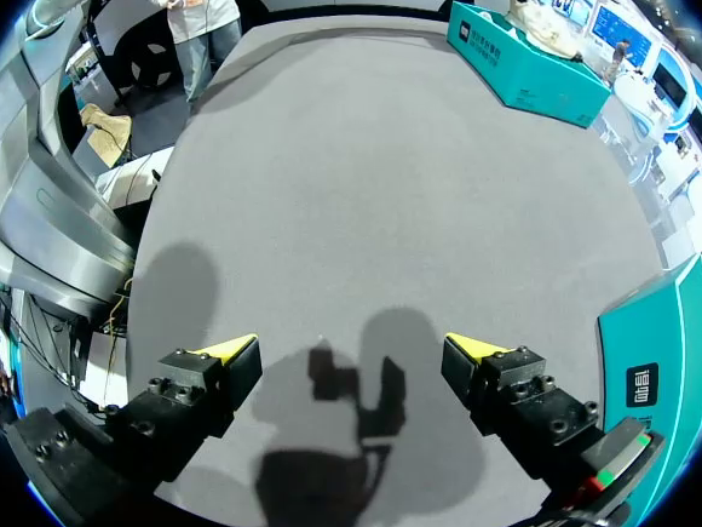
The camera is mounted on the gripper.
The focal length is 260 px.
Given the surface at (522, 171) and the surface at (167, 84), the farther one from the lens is the surface at (167, 84).
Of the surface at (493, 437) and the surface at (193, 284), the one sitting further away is the surface at (193, 284).
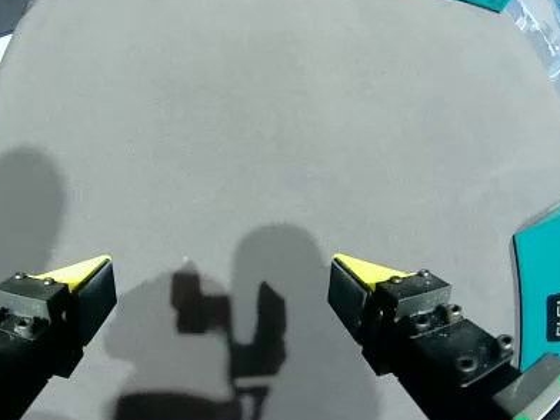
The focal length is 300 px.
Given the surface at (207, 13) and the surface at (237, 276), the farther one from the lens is the surface at (207, 13).
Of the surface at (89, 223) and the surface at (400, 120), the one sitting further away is the surface at (400, 120).
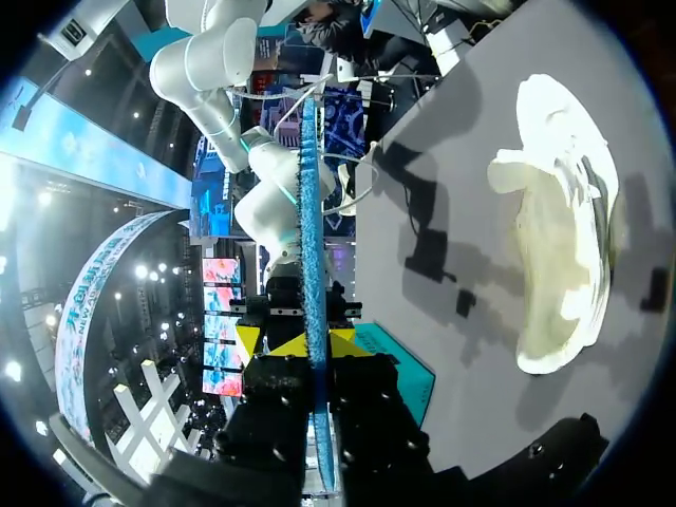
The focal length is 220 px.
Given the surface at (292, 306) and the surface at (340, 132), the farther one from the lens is the surface at (340, 132).
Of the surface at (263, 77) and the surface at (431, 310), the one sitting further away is the surface at (263, 77).
